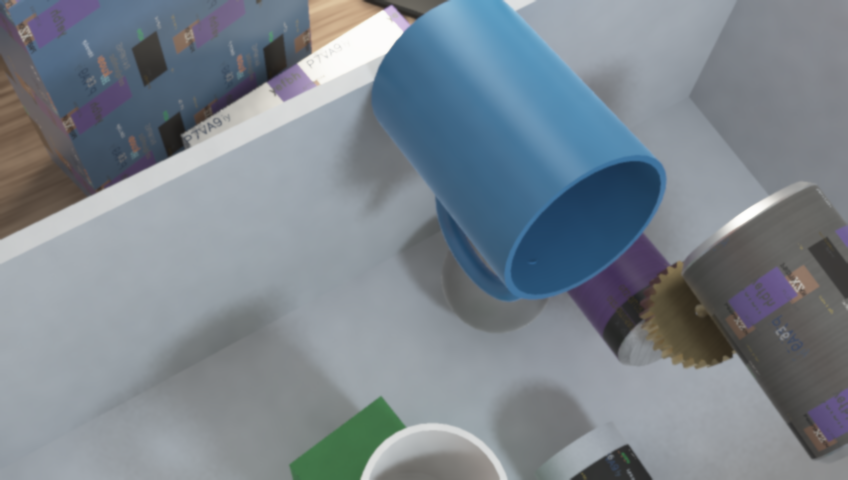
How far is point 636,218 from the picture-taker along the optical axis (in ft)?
1.603

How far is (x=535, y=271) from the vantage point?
1.613 feet

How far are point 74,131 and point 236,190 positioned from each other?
0.476 feet

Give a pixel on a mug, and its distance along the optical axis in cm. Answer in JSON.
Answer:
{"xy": [514, 151], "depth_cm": 44.1}

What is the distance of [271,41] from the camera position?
2.283ft

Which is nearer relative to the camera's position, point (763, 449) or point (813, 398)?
point (813, 398)

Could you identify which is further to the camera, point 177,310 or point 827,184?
point 827,184

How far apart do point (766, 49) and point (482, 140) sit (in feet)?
0.934

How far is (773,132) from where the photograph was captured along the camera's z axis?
27.26 inches

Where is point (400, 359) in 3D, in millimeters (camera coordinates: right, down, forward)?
(-14, 72, 671)

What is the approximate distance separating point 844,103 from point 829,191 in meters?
0.070

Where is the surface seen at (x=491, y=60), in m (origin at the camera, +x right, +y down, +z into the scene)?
(0.028, -0.075, 0.465)

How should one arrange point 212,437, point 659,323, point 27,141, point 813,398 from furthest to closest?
point 27,141
point 212,437
point 659,323
point 813,398

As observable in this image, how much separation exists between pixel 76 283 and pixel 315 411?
0.198 meters

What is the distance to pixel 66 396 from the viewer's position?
599mm

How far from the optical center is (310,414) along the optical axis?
65.4 cm

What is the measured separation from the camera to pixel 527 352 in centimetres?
67.7

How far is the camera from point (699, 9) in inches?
25.22
